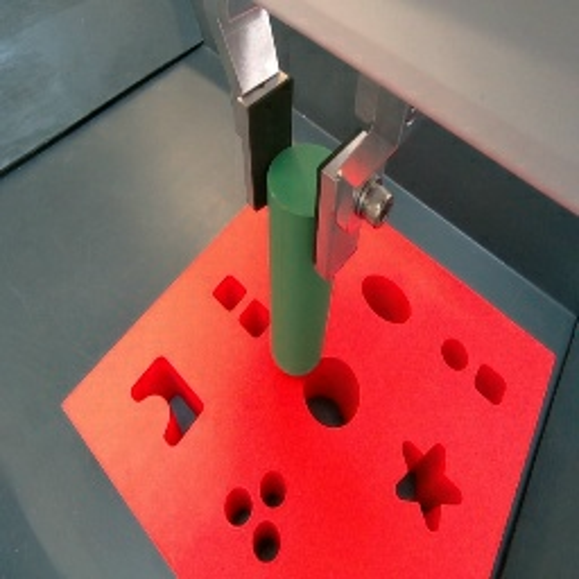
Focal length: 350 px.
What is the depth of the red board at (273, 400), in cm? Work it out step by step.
Real span ~ 27.6 cm
Opposite edges: (89, 374), (530, 437)
Span in the image = sqrt((530 - 89)**2 + (437 - 374)**2) = 445 px
Depth = focal length * real span / span in the image = 350 * 27.6 / 445 = 21.7 cm
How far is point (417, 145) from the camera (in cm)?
34.6
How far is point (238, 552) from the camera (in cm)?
18.2
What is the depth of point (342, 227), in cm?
12.4
